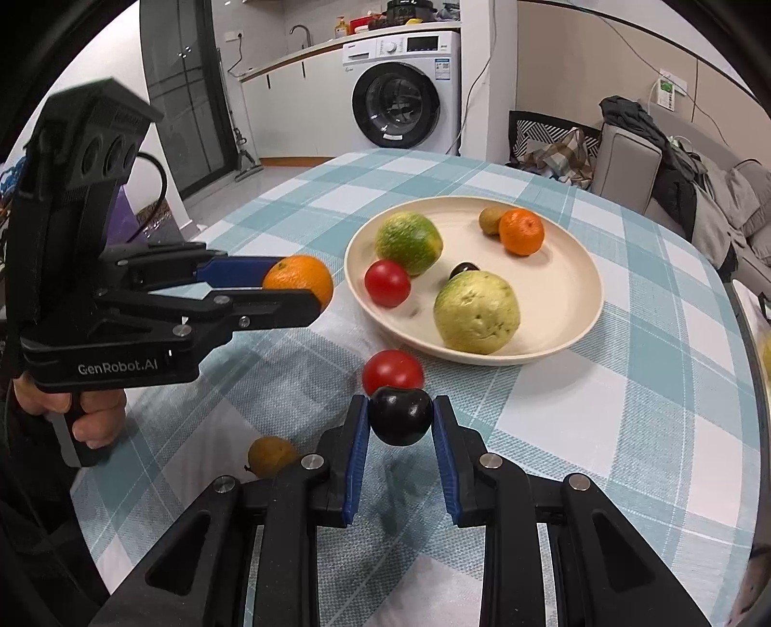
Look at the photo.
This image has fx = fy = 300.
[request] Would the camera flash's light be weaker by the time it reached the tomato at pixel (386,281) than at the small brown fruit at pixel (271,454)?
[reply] yes
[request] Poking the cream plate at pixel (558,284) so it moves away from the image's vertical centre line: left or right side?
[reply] left
